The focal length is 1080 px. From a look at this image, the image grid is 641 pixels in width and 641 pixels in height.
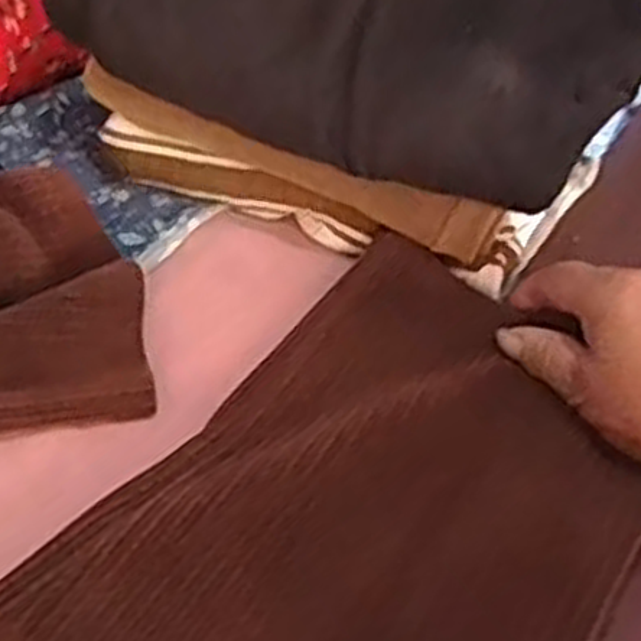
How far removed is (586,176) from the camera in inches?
25.45

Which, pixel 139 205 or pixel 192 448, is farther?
pixel 139 205

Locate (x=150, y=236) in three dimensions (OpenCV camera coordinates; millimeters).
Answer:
(-88, -44, 554)

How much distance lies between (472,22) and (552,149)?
0.224 ft

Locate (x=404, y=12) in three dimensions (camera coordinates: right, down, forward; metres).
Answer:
(0.038, -0.139, 0.488)

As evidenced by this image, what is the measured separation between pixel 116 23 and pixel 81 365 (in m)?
0.167

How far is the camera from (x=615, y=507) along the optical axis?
0.441 m

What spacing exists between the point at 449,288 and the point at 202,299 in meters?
0.120

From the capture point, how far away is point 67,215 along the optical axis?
517 mm

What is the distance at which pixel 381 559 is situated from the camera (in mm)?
408

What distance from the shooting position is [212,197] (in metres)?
0.585

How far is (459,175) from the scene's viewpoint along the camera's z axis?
47.8cm

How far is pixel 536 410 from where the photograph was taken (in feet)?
1.598

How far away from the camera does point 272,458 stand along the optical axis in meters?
0.427

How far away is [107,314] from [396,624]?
18.7cm

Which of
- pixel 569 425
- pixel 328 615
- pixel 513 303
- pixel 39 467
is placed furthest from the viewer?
pixel 513 303

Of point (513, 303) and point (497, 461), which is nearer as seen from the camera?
point (497, 461)

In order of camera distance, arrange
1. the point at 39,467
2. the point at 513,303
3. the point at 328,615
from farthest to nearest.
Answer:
the point at 513,303 → the point at 39,467 → the point at 328,615

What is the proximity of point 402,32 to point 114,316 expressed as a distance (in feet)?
0.596

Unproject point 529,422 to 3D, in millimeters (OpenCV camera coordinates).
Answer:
(89, 43, 480)

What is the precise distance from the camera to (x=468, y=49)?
48.2cm

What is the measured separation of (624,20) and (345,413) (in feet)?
0.703

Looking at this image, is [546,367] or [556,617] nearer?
[556,617]
